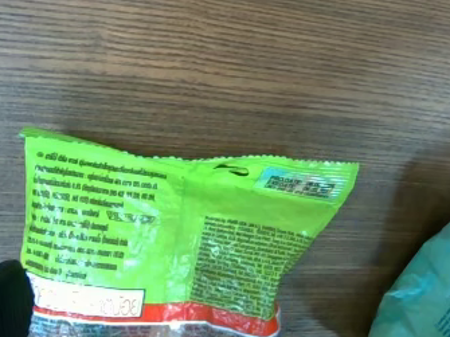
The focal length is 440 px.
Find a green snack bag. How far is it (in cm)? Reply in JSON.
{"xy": [167, 238], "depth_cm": 18.0}
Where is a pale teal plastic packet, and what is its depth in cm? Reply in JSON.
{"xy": [418, 334], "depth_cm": 21.3}
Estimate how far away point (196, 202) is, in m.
0.185
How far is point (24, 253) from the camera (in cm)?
17.5
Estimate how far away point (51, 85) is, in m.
0.194
